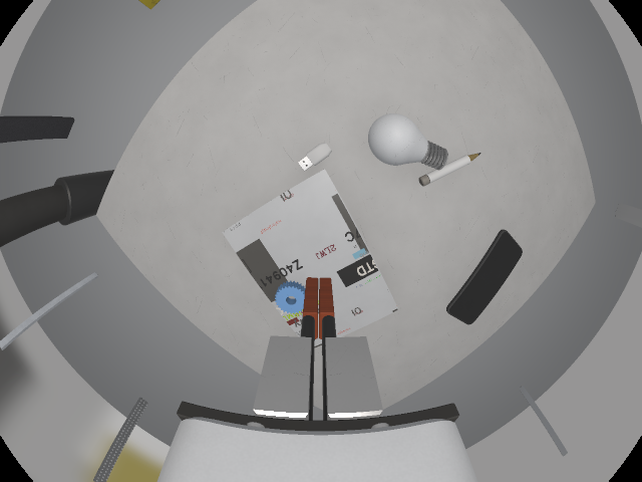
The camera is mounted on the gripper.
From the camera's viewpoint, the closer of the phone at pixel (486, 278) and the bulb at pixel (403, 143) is the bulb.
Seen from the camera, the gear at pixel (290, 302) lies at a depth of 26.9 cm.
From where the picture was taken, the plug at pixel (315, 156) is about 23.4 cm away.
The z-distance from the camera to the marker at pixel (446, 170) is 23.4 cm.
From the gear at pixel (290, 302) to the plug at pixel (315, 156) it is 16.9 cm.
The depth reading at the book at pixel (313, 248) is 25.8 cm.
